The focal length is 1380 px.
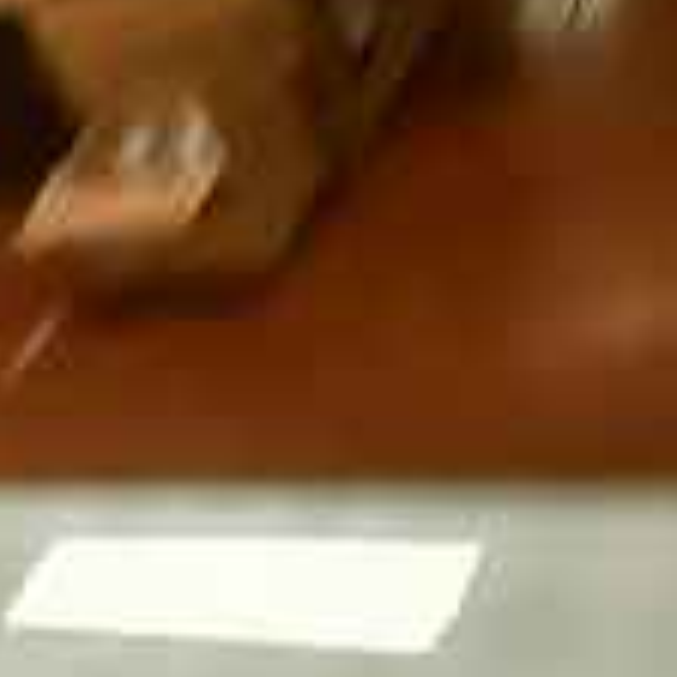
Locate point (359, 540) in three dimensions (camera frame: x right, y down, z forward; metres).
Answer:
(0.013, 0.117, 0.807)

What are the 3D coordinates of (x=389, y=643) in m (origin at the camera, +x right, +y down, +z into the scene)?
(0.028, 0.164, 0.743)

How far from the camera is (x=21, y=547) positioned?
0.908m

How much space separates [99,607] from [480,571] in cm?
24.0

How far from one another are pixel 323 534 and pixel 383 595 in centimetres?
6.9

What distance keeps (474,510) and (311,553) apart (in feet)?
0.321

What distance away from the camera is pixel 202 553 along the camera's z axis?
84.4 centimetres

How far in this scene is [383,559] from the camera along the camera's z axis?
790 mm

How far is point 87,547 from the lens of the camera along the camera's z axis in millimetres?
885

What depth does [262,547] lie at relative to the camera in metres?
0.829

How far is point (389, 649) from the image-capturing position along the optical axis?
0.739 metres

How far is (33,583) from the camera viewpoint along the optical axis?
2.882 ft

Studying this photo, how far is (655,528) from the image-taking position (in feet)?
2.400

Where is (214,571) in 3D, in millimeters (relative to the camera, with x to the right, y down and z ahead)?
(-73, 140, 829)

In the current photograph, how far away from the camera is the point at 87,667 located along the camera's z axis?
0.805 metres

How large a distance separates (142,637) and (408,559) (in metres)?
0.165
